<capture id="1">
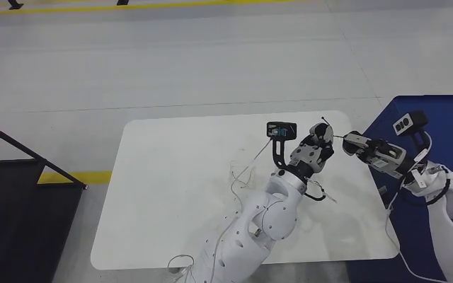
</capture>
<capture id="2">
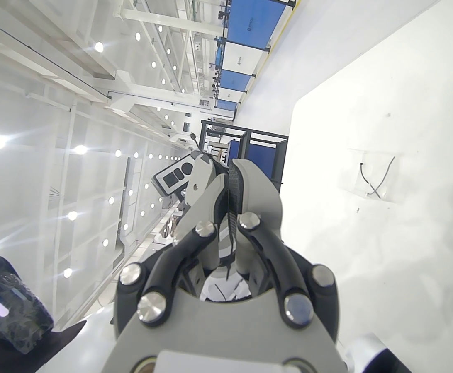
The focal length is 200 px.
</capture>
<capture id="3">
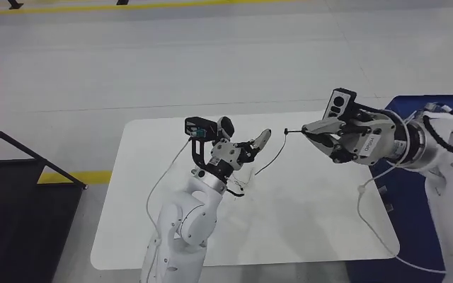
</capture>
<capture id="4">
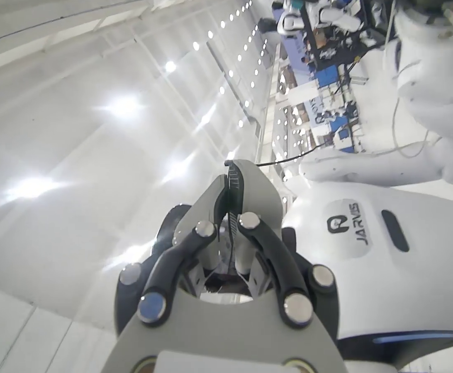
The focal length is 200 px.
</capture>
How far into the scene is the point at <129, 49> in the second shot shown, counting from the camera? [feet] 15.0
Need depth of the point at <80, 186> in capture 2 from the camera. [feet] 13.8
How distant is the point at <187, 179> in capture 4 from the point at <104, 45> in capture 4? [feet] 9.9
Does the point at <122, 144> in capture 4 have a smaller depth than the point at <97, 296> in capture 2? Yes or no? yes
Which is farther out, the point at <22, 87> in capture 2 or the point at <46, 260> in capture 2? point at <46, 260> in capture 2
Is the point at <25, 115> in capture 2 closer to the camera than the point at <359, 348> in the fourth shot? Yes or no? no
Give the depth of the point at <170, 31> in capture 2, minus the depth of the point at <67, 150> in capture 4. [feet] 8.3
